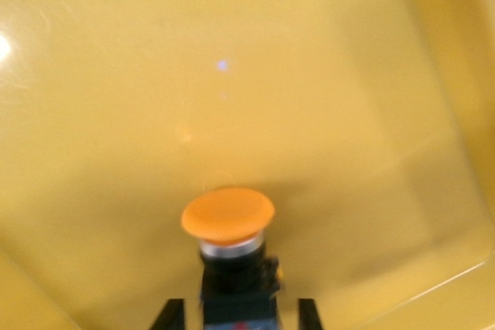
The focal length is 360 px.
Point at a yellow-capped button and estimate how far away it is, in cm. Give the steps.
Pixel: (227, 217)
Endpoints: (181, 216), (273, 216)
Apparent size = 273 - 181 = 92 px
Physical size: about 3.9 cm
Distance = focal length * physical size / apparent size = 360 * 3.9 / 92 = 15.3 cm
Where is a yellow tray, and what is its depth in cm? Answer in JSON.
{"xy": [476, 103], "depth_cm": 15.6}
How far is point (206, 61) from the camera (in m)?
0.148
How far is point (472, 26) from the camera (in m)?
0.135
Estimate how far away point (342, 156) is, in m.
0.168
